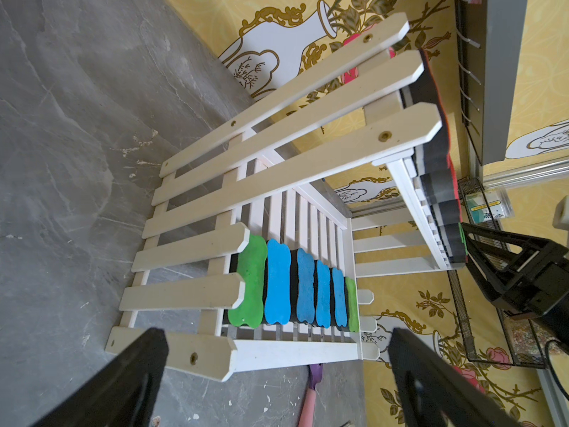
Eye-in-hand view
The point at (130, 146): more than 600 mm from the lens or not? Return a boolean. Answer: false
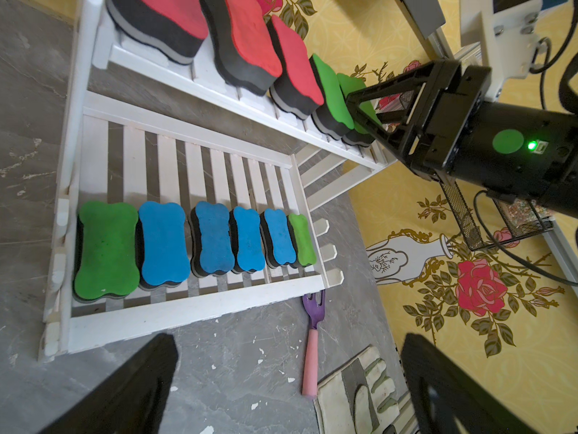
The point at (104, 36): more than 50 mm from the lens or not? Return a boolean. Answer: true
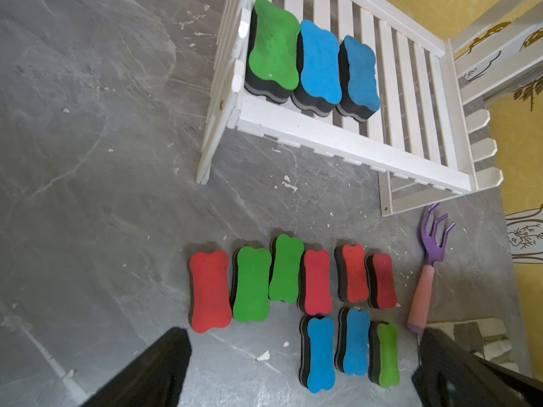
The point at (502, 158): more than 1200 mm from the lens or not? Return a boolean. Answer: false
